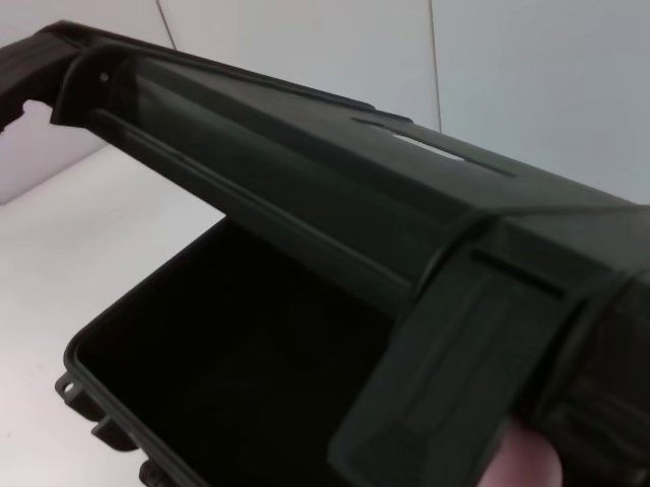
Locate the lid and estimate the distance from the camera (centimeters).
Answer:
(336, 194), 13.9 centimeters

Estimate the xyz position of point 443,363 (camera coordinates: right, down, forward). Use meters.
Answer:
(0.023, 0.022, 0.108)

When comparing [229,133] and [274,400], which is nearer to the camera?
[229,133]

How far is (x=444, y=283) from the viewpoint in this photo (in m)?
0.11

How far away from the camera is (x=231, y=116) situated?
0.16 m

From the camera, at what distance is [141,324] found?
1.115 ft

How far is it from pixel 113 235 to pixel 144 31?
0.913 ft

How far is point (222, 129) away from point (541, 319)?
93 mm

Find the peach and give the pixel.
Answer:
(523, 461)

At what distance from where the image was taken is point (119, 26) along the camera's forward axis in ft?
2.15

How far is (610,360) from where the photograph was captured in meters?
0.10

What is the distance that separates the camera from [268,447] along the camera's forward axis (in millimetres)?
344

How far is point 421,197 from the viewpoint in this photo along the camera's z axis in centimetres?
13.0

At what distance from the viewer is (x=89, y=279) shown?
474 millimetres

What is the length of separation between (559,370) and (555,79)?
1.351ft

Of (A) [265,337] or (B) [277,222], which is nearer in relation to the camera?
(B) [277,222]

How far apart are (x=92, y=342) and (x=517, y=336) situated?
0.26 metres

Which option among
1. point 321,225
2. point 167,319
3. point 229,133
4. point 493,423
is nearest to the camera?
point 493,423

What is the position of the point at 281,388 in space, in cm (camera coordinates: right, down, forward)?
(-1.6, 8.8, 36.7)
